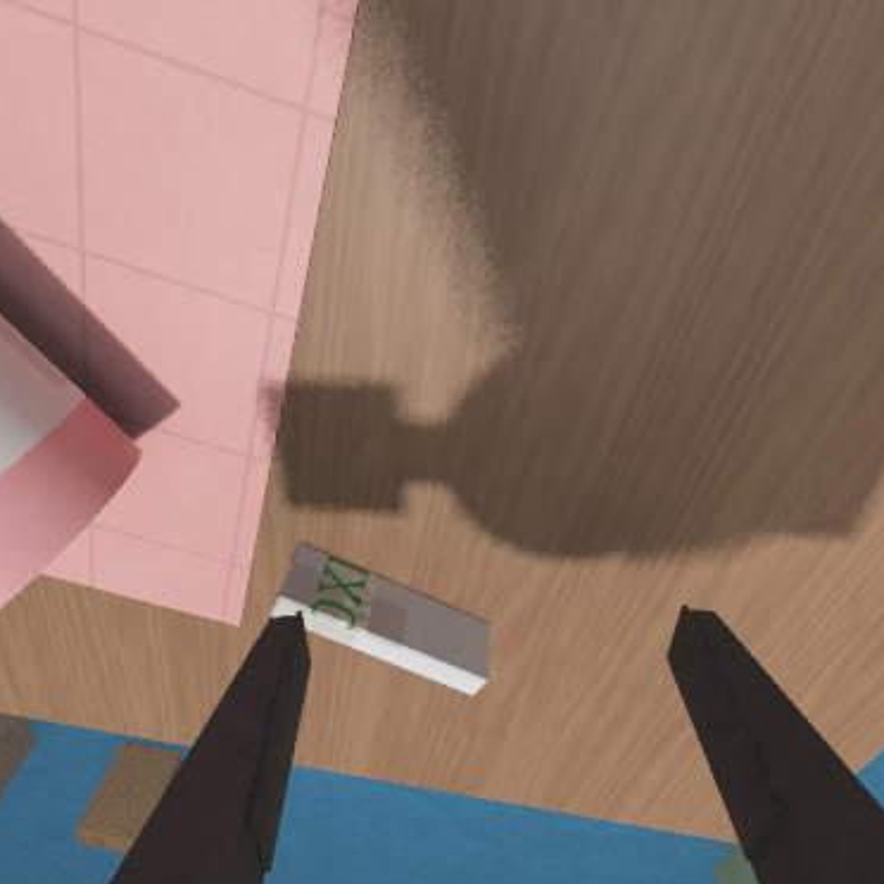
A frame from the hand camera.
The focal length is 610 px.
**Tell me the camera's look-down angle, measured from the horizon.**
56 deg

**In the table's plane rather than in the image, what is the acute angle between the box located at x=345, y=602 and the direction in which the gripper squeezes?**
28 deg

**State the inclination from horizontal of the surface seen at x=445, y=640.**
90 deg

